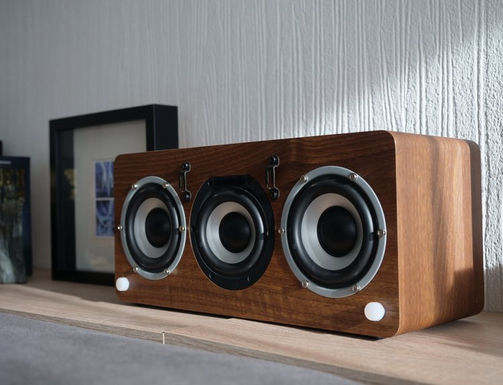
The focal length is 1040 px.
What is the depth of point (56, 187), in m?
1.357
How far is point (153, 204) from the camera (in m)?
1.062
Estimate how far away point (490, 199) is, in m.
1.033
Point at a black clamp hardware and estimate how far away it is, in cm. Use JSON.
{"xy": [272, 177], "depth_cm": 94.0}
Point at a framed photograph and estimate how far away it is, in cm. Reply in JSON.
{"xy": [96, 184], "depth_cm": 132.7}
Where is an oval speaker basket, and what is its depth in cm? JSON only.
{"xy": [333, 231], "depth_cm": 90.1}
